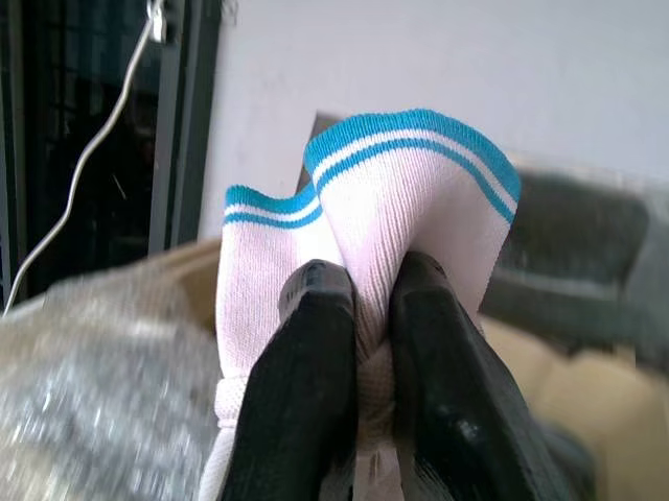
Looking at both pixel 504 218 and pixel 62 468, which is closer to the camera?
pixel 504 218

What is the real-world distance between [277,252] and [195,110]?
31.38 inches

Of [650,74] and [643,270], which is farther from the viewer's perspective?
[650,74]

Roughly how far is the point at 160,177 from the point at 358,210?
2.851 ft

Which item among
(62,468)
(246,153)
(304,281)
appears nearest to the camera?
(304,281)

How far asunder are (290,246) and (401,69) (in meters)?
0.629

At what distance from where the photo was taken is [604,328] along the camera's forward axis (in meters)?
0.405

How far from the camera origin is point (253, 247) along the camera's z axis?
11.2 centimetres

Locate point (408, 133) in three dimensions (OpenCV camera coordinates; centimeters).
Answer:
(1.5, -2.3, 8.7)

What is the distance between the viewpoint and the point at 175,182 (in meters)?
0.864

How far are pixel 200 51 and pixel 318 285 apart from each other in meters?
0.833

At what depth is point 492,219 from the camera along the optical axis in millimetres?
98

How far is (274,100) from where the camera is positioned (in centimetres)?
77.9

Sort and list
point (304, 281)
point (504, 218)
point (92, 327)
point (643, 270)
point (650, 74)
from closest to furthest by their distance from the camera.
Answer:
point (304, 281), point (504, 218), point (92, 327), point (643, 270), point (650, 74)

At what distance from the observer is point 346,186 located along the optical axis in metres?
0.085

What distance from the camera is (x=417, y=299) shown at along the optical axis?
0.070 m

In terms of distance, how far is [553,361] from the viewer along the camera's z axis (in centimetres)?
42.7

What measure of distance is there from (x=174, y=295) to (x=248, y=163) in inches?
20.66

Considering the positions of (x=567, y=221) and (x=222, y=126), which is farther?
(x=222, y=126)

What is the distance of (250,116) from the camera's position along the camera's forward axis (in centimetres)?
80.9

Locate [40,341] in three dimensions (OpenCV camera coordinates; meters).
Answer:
(-0.182, 0.059, 0.263)

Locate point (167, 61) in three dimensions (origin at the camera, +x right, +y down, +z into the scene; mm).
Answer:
(-310, -341, 787)
